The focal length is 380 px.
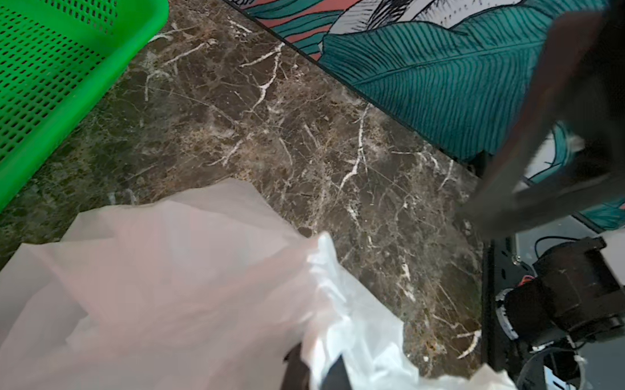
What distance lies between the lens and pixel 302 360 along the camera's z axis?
90 mm

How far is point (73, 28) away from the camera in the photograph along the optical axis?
441mm

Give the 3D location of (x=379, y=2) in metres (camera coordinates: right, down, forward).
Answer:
(0.112, -0.303, 0.610)

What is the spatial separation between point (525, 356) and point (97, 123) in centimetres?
54.7

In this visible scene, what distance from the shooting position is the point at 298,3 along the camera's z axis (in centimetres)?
66.1

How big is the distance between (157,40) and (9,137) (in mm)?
225

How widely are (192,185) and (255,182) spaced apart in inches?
2.91

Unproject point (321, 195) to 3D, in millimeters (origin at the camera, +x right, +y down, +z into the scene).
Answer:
(10, -2, 492)

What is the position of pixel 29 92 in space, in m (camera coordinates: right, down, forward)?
(-0.292, -0.100, 0.383)

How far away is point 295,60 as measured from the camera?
24.43 inches

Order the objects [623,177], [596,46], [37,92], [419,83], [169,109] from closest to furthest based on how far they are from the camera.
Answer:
[596,46], [623,177], [37,92], [169,109], [419,83]

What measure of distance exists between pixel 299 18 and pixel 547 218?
636 mm

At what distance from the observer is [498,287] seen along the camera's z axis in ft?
1.723

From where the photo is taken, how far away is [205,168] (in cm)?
43.6

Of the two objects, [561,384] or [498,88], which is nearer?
[561,384]

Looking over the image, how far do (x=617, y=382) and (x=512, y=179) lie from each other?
0.588 meters

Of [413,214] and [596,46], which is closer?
[596,46]

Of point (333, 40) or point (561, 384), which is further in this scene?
point (333, 40)

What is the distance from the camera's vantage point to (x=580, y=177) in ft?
0.462

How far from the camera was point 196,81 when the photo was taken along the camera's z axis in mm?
500

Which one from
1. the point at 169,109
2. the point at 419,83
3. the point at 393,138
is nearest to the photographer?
the point at 169,109

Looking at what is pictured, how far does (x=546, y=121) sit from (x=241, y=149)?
389 mm

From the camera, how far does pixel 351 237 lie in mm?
477
